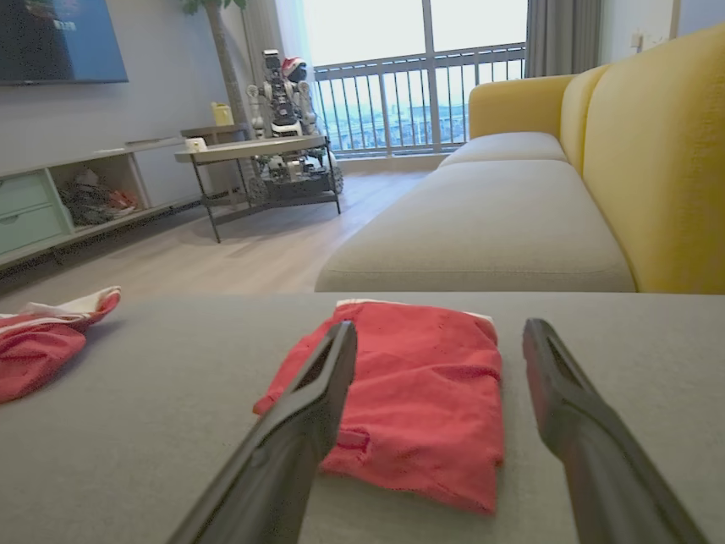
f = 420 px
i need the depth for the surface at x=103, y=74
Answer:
2.76 metres
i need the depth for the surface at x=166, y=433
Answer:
0.34 metres
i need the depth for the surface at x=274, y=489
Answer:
0.07 metres
